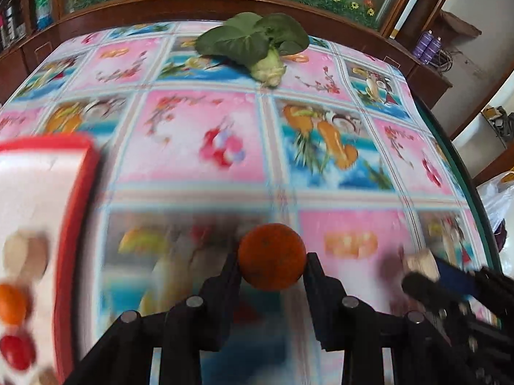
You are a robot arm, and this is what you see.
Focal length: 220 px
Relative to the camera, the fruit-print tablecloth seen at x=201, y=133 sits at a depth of 18.6 centimetres.
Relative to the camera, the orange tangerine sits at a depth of 10.3 centimetres.
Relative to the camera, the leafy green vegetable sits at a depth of 20.9 centimetres.
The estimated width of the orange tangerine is 3.4 centimetres.
